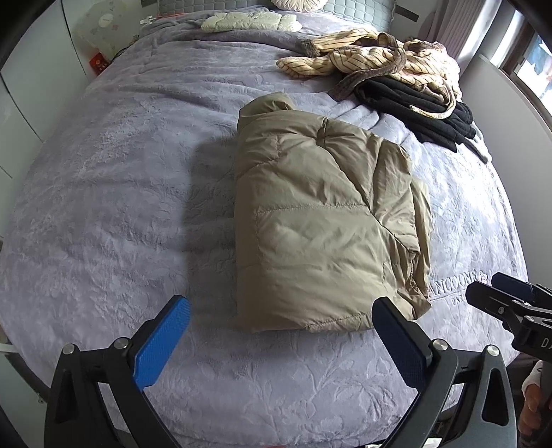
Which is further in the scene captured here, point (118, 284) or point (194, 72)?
point (194, 72)

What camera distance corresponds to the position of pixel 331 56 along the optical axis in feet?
1.62

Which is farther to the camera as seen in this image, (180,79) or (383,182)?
(180,79)

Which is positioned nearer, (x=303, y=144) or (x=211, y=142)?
(x=303, y=144)

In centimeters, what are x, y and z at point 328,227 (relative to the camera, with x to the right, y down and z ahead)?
(5.9, 0.3, 24.1)

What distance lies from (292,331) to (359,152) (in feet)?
0.88

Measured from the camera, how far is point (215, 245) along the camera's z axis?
326mm

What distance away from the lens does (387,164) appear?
26.4 centimetres

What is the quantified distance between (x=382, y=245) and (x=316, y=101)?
442 millimetres

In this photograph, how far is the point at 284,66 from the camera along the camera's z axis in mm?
539

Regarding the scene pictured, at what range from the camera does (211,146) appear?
0.42 meters

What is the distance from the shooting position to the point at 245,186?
27.9 cm

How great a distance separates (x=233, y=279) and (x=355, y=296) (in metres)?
0.17

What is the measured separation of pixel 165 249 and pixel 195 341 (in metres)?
0.15

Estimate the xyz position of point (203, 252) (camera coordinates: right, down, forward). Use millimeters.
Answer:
(-112, 44, 320)

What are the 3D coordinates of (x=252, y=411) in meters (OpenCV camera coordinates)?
(-0.035, 0.261, 0.217)

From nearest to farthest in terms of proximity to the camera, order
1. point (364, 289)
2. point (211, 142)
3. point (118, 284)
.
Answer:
point (364, 289) < point (118, 284) < point (211, 142)

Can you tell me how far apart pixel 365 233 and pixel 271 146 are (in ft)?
0.55

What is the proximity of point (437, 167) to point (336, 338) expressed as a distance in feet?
1.63

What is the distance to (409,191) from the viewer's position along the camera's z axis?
0.896 ft

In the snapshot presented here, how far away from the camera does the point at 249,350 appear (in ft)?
0.86

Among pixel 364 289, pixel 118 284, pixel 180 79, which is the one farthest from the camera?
pixel 180 79

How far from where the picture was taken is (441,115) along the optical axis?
0.45 metres
